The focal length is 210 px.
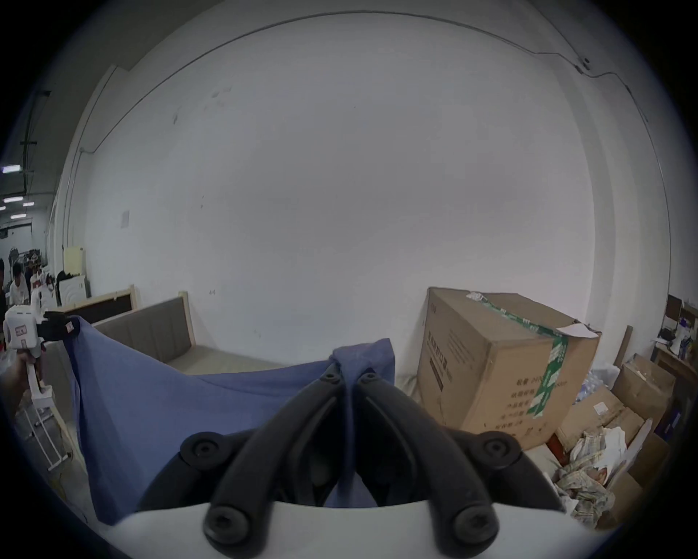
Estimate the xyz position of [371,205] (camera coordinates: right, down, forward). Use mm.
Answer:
(106, -351, 931)

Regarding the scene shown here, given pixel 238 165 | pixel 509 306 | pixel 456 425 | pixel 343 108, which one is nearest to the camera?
pixel 456 425

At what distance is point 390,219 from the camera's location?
932 millimetres

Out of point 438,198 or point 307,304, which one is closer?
point 438,198

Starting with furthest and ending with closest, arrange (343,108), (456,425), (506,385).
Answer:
1. (343,108)
2. (456,425)
3. (506,385)

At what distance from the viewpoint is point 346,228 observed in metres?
0.962

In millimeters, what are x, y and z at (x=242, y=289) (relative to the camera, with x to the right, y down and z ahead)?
(-605, 55, 1075)

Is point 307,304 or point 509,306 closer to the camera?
point 509,306

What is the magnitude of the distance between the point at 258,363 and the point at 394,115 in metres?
1.563

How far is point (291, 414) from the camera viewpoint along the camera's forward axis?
6.3 centimetres

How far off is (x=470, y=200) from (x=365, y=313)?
2.562 feet

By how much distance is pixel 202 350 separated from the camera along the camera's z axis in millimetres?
1105

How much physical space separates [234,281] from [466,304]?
117.0 centimetres

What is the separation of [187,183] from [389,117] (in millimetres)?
1322

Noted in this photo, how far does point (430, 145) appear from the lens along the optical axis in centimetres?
84.0

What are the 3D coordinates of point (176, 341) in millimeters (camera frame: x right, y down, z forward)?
(-1111, 398, 986)

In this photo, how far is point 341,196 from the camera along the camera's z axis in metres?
0.940

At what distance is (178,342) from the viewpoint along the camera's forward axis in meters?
1.001

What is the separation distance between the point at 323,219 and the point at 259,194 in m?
0.396

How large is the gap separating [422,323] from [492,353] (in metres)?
0.621

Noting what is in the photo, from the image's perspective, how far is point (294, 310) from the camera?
1056 mm

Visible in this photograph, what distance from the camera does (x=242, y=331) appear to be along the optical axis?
3.655ft
